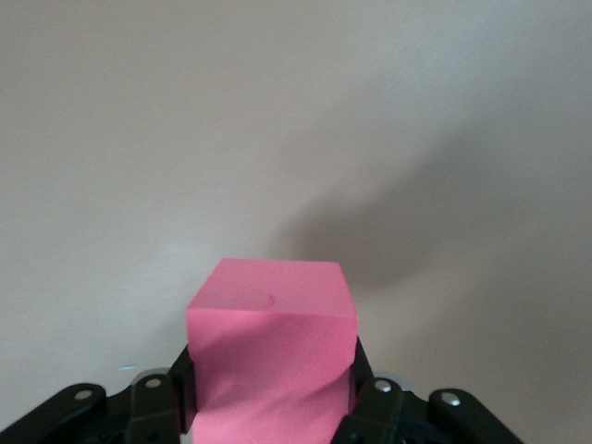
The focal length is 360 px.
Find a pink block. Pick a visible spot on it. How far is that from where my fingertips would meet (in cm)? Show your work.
Where the fingertips would meet: pixel (276, 361), depth ~ 16.4 cm
Pink block: pixel (272, 324), depth ~ 12.7 cm
Forward = object depth - fingertip depth = 12.7 - 16.4 = -3.7 cm
Right of the fingertips ~ 0.1 cm
Down from the fingertips ~ -2.7 cm
Straight-line distance = sqrt(forward**2 + right**2 + down**2) = sqrt((-3.7)**2 + 0.1**2 + (-2.7)**2) = 4.6 cm
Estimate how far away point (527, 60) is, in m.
0.253
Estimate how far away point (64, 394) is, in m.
0.104
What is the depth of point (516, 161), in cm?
26.0
